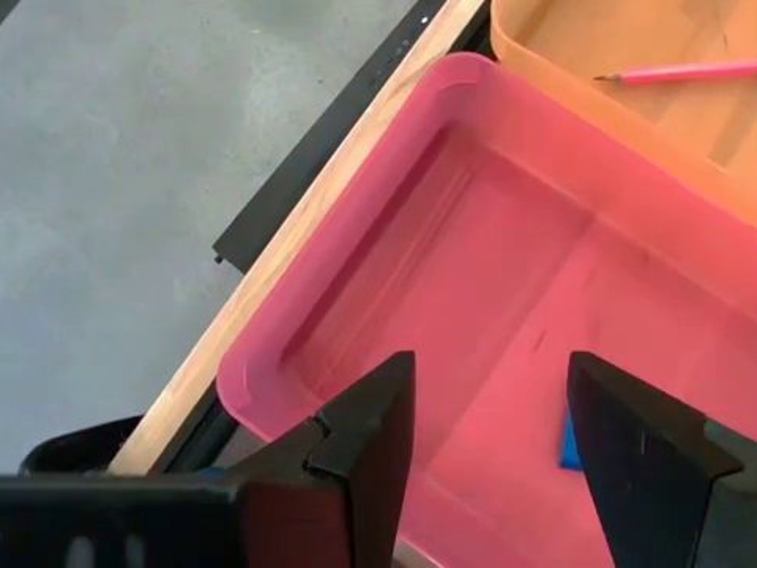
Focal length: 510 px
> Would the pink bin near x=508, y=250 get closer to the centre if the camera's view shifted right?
yes
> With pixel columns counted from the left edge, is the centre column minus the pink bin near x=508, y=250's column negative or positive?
negative
